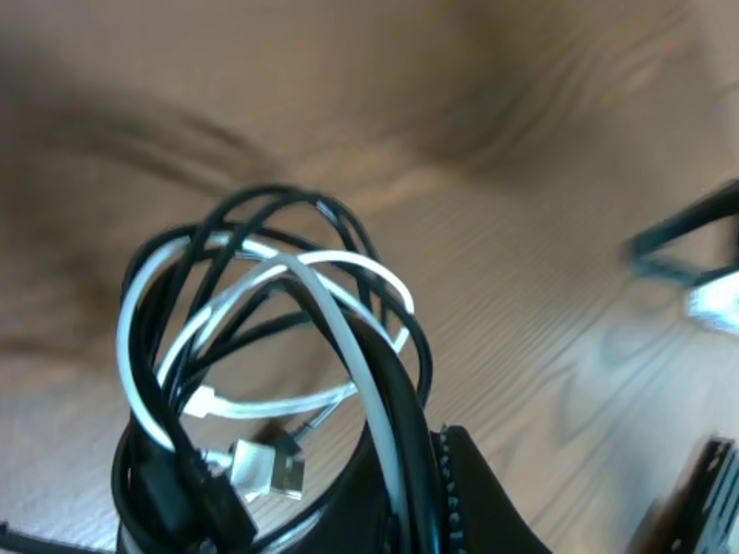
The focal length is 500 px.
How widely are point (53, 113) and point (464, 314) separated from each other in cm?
25.0

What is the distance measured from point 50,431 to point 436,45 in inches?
12.82

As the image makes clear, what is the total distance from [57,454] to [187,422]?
0.05 meters

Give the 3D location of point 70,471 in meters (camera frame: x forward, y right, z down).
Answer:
(0.213, -0.120, 0.079)

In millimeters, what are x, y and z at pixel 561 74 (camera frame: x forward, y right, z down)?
(446, 178, -188)

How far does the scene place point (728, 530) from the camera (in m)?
0.46

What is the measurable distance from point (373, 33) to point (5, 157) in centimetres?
21.9

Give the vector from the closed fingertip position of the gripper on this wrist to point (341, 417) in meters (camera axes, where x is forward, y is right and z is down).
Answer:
(0.187, -0.024, 0.045)

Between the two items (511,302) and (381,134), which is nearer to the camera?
(381,134)

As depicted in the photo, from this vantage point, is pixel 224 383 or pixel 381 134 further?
pixel 381 134

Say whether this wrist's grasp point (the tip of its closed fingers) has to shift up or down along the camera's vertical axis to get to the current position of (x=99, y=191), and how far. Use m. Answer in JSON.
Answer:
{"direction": "up", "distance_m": 0.071}

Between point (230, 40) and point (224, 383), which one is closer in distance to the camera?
point (224, 383)

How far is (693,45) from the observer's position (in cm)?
64.0

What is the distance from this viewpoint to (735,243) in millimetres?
228

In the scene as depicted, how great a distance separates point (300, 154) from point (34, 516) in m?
0.20

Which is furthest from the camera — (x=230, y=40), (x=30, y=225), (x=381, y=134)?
(x=381, y=134)

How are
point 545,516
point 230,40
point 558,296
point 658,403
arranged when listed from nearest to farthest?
point 230,40 < point 545,516 < point 558,296 < point 658,403

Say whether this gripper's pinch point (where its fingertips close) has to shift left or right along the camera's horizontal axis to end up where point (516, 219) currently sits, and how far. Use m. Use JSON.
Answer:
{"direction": "right", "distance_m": 0.107}

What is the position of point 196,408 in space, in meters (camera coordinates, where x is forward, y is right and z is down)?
(0.239, -0.079, 0.061)

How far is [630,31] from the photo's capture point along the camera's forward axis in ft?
1.76

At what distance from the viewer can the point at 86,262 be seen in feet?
0.74

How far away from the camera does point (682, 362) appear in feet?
1.67

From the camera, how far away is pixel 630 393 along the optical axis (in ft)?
1.46

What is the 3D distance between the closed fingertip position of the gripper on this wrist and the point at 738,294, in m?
0.16

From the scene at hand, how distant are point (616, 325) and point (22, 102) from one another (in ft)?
1.48

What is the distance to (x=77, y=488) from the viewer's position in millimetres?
214

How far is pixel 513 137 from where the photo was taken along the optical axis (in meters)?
0.40
